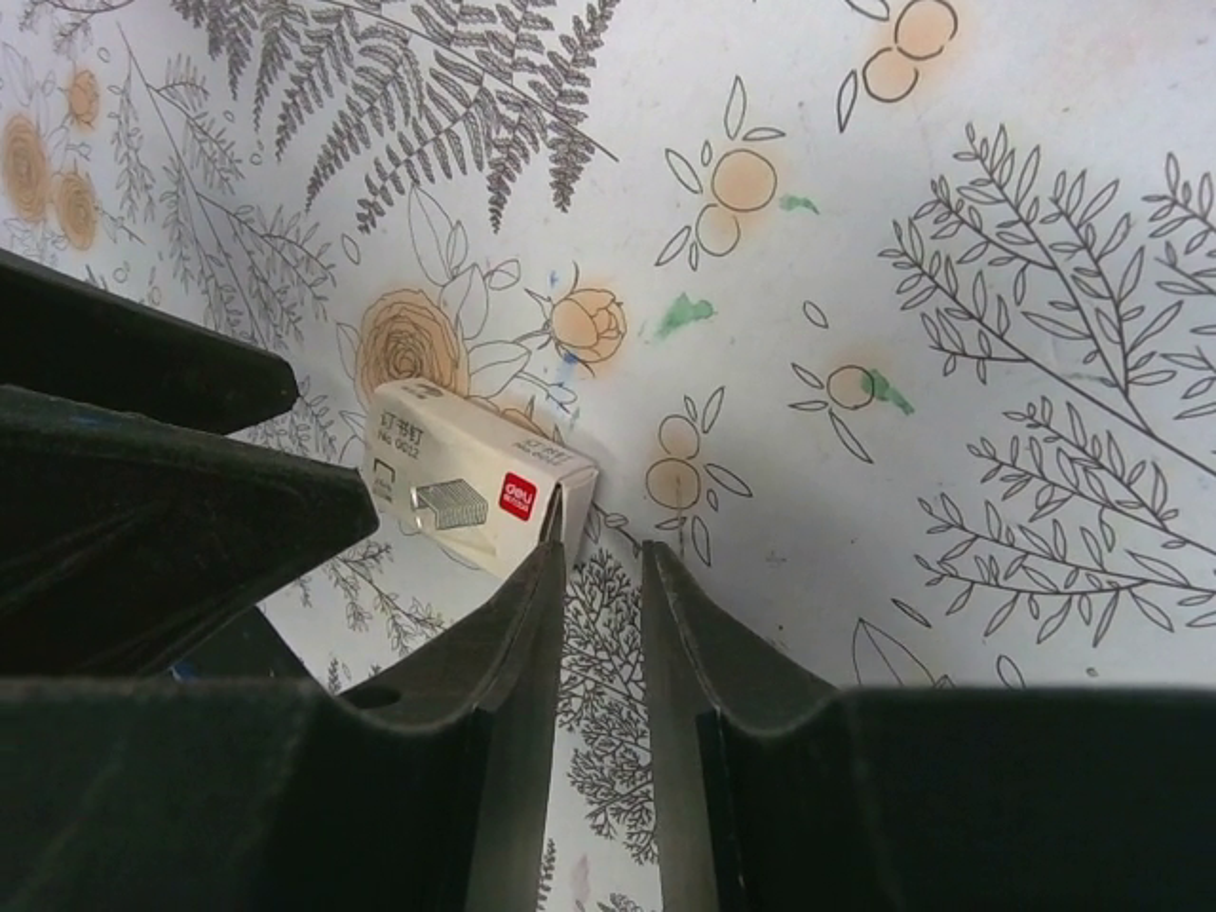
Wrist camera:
[request] Determine the physical width of the box @ (453, 470).
A. 1.2 inches
B. 2.2 inches
[reply] A.
